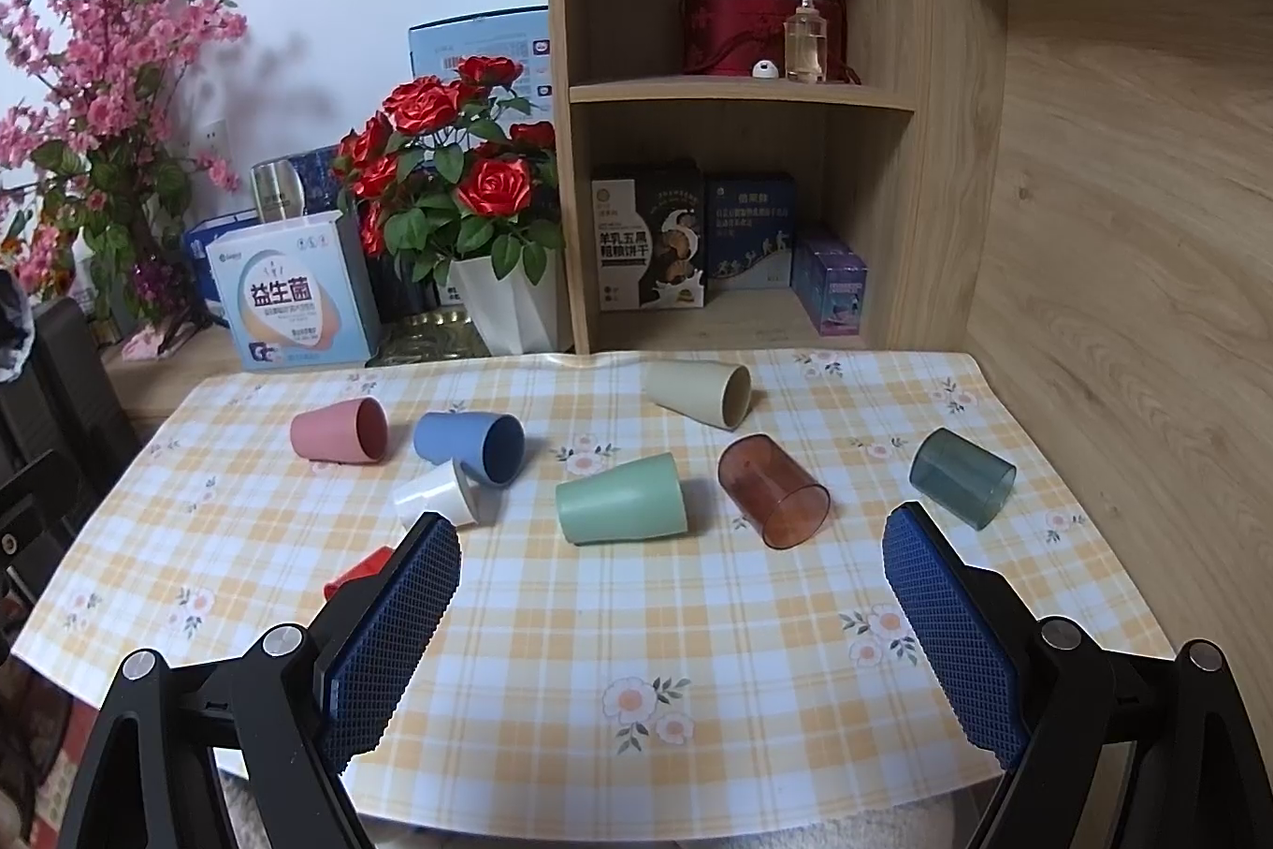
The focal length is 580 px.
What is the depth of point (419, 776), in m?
0.294
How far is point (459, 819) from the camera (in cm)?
27.0
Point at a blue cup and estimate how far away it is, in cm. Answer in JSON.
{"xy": [485, 444], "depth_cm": 54.8}
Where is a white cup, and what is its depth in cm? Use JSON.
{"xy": [443, 490], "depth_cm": 47.3}
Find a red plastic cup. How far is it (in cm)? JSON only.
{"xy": [776, 494], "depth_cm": 45.5}
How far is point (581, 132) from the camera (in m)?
0.699
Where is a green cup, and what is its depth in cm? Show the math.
Pixel: (630, 503)
Edges: (559, 517), (681, 491)
Size in the image = sqrt((681 - 559)^2 + (517 - 491)^2) = 125 px
True size: about 10.4 cm
Distance from the camera = focal length * true size / size in the image = 580 * 10.4 / 125 = 48.3 cm
